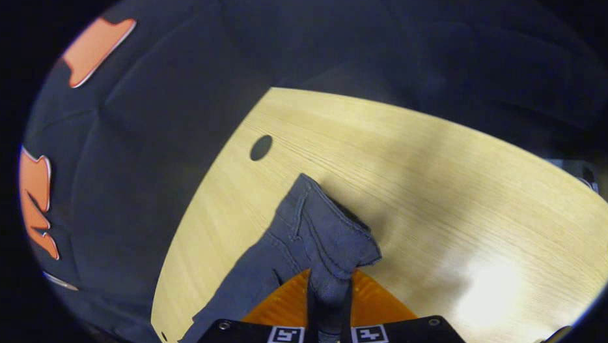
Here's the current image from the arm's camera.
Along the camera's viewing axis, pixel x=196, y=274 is 31 cm out.
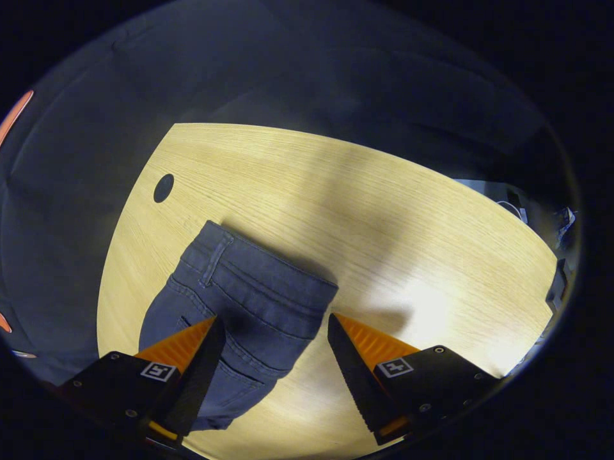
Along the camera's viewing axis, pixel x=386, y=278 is 14 cm out.
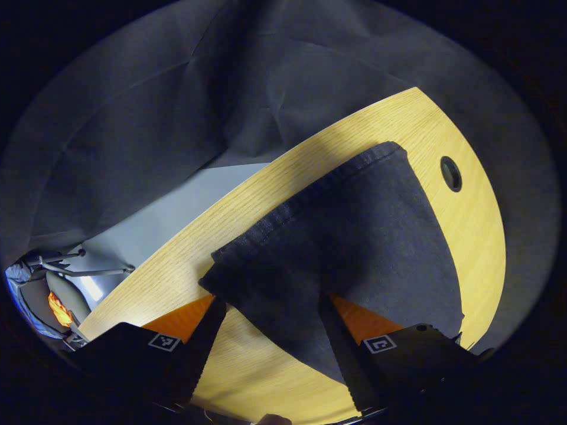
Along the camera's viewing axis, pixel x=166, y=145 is 47 cm out.
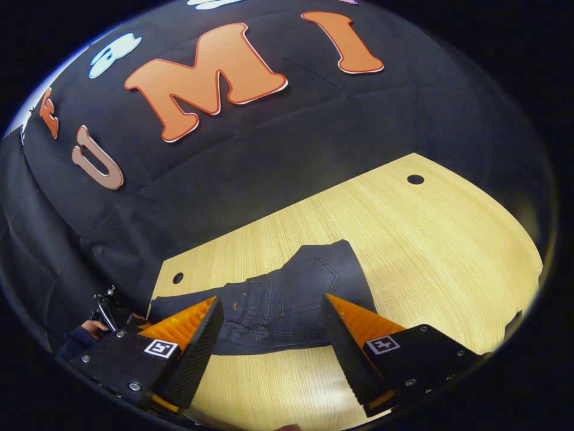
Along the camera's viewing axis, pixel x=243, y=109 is 39 cm out.
